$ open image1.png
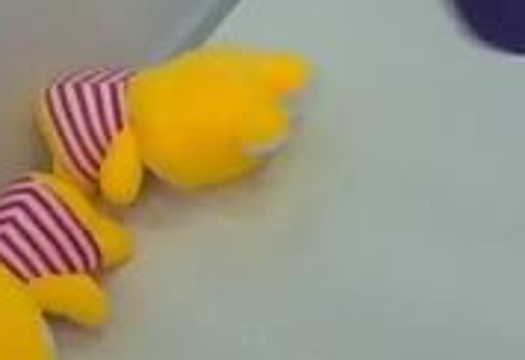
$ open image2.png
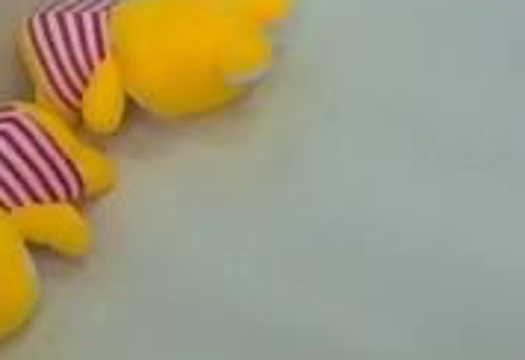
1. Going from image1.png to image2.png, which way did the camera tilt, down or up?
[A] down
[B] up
[A]
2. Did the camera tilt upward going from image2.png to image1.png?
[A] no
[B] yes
[B]
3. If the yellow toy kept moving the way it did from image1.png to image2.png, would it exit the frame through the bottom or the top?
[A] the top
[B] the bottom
[A]
